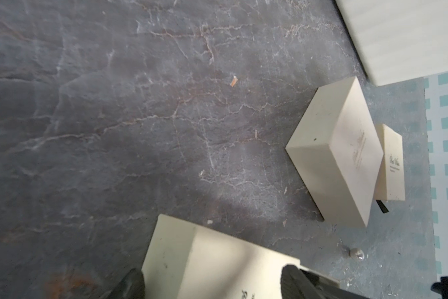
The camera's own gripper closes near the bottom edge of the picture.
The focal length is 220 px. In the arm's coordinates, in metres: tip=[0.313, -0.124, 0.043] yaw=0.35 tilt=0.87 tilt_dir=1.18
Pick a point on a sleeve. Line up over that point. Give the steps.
Sleeve: pixel (201, 248)
Going straight down, the gripper lands at: (211, 281)
Error right in the picture ≈ -0.010 m
Error up in the picture ≈ 0.014 m
Picture right, in the arm's axes = (cos(yaw), sin(yaw)) = (cos(0.35), sin(0.35)) = (0.939, 0.343)
Picture up, in the arm's axes = (-sin(yaw), cos(yaw)) = (-0.343, 0.939)
Move = error right × picture right + error up × picture up = -0.010 × (0.939, 0.343) + 0.014 × (-0.343, 0.939) = (-0.014, 0.010) m
Target = tip + move = (0.313, -0.124) + (-0.014, 0.010) = (0.299, -0.114) m
Distance to move = √((-0.014)² + 0.010²) = 0.017 m
Already lined up (within 0.02 m)? 0.017 < 0.02, so yes
